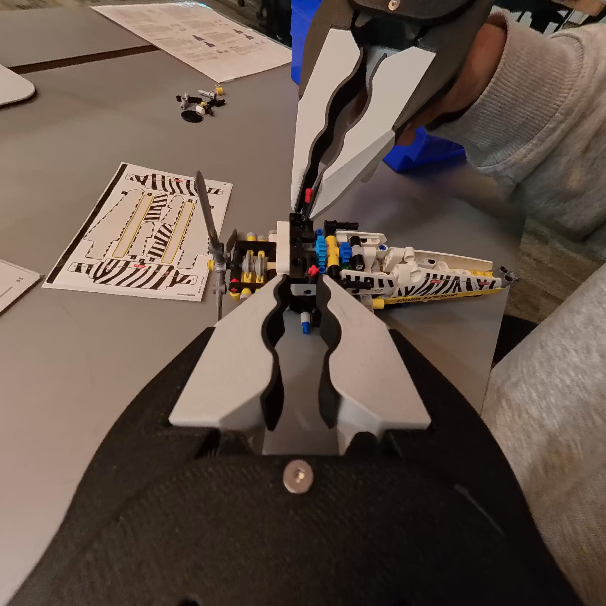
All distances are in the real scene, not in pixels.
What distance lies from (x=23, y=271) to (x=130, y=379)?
0.370 feet

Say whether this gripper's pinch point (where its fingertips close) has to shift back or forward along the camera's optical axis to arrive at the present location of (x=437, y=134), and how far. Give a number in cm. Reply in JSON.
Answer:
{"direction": "forward", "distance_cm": 7.7}

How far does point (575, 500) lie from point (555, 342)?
3.52 inches

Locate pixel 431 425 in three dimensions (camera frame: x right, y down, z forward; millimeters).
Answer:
(32, 31, 63)

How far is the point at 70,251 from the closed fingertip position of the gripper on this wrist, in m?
0.181

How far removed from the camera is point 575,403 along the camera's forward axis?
0.146 metres

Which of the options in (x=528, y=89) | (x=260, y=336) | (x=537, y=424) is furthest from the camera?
(x=528, y=89)

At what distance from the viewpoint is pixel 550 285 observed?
138.8 centimetres

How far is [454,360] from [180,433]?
208mm

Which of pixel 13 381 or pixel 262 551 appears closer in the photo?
pixel 262 551

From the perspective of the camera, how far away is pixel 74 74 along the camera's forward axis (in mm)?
312

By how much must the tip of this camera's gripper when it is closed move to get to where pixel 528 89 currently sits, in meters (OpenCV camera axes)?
(0.166, -0.143, 0.035)

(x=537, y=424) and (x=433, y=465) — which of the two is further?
(x=537, y=424)

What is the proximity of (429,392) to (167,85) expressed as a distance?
1.526ft

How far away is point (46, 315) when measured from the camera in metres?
0.166

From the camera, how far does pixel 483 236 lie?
11.69 inches

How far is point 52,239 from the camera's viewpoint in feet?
0.637

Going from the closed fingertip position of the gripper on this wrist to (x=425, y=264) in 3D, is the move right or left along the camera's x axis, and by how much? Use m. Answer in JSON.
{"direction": "right", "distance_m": 0.091}

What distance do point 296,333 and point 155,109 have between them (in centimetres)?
33.0

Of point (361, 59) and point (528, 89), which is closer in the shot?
point (361, 59)

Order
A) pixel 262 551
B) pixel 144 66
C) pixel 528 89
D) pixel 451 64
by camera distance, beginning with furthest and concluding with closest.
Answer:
pixel 144 66
pixel 528 89
pixel 451 64
pixel 262 551

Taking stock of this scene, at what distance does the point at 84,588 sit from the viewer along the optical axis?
0.123ft

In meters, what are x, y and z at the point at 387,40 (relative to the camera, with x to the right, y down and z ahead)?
(0.050, -0.154, 0.149)

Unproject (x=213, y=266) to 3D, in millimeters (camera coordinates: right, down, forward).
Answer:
(-61, -25, 173)

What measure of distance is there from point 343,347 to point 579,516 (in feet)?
0.445

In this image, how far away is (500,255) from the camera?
11.20 inches

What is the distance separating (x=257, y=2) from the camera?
9.453 ft
